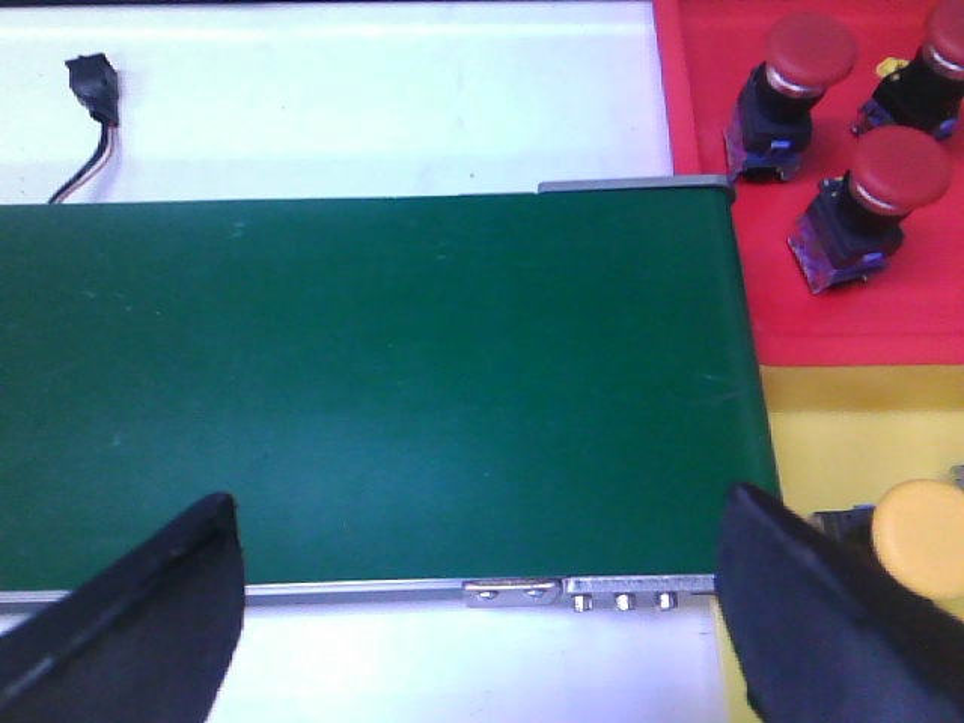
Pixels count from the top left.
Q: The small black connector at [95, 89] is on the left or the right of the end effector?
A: left
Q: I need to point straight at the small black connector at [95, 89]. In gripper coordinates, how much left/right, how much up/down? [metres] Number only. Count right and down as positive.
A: (-0.205, -0.058)
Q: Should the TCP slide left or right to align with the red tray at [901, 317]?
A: right
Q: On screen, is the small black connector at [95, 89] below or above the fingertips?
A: above
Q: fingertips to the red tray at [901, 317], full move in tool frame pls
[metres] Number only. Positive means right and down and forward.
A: (0.192, 0.039, 0.234)
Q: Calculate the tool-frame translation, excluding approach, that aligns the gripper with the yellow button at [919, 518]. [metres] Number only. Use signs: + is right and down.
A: (0.138, 0.066)
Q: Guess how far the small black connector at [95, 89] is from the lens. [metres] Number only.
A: 0.391
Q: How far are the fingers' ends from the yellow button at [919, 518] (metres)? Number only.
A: 0.187
